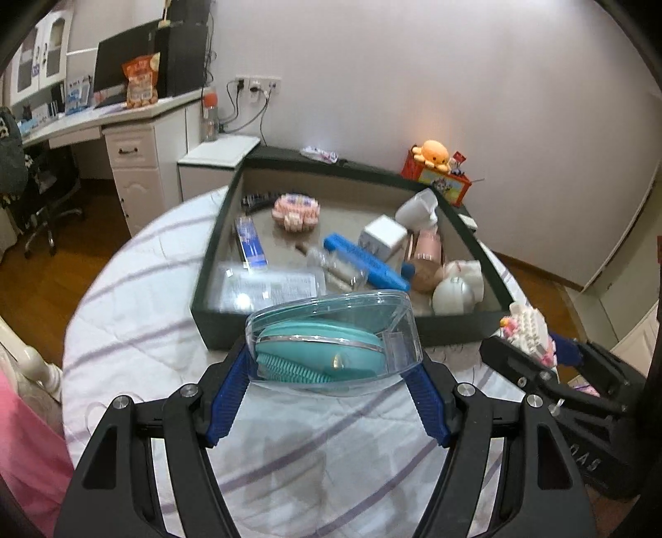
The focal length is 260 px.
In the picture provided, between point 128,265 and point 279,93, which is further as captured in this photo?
point 279,93

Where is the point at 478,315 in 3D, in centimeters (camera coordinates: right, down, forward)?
(12.6, 3.5, 18.0)

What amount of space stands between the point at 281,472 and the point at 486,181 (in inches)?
66.90

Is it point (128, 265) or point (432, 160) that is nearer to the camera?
point (128, 265)

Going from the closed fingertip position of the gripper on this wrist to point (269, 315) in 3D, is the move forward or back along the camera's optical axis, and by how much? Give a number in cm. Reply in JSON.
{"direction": "back", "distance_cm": 3.8}

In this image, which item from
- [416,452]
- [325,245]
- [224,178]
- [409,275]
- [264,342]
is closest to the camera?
[264,342]

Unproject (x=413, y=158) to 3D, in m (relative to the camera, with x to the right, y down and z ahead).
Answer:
(0.451, -0.575, 1.141)

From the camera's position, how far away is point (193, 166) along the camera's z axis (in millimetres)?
962

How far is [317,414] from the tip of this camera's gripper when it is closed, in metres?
0.07

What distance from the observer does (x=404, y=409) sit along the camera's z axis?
172 millimetres

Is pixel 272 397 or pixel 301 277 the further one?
pixel 301 277

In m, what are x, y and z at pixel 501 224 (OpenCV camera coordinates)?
(1.257, -0.347, 1.475)

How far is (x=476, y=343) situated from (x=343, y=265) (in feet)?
0.54

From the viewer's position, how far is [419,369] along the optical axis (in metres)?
0.09

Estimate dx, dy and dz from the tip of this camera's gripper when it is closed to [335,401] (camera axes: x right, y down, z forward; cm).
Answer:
(0.8, 5.9, 3.9)

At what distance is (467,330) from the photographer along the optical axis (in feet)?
0.65

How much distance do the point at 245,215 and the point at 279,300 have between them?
0.15m

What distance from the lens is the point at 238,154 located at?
1.05 meters

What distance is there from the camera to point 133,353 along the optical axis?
15.1cm

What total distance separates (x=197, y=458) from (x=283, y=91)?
4.566 feet

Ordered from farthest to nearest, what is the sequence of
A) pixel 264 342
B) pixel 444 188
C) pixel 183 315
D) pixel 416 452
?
pixel 444 188, pixel 183 315, pixel 416 452, pixel 264 342

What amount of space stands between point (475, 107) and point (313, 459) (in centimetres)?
154.6

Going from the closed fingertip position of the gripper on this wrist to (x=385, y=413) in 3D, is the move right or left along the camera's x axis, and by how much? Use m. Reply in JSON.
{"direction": "right", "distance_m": 0.046}

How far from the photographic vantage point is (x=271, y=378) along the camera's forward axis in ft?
0.28

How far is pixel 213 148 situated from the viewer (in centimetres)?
106.0

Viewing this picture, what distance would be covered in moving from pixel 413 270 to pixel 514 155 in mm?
1556

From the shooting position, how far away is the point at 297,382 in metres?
0.08
